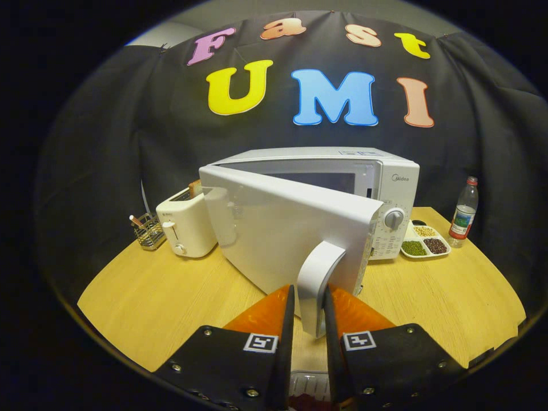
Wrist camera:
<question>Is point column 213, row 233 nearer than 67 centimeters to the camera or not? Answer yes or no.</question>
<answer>yes</answer>
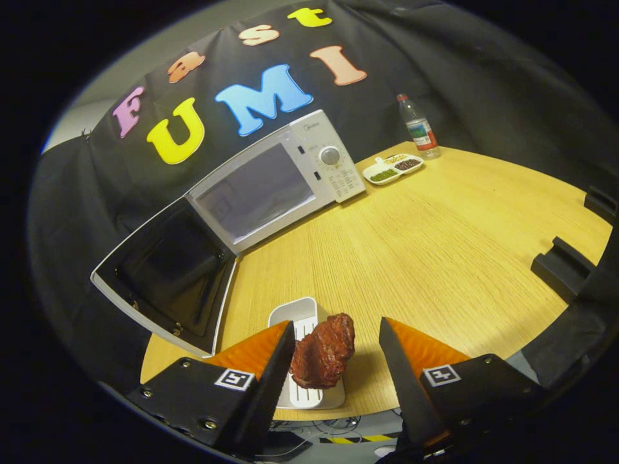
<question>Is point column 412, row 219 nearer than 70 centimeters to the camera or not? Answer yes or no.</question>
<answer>yes</answer>
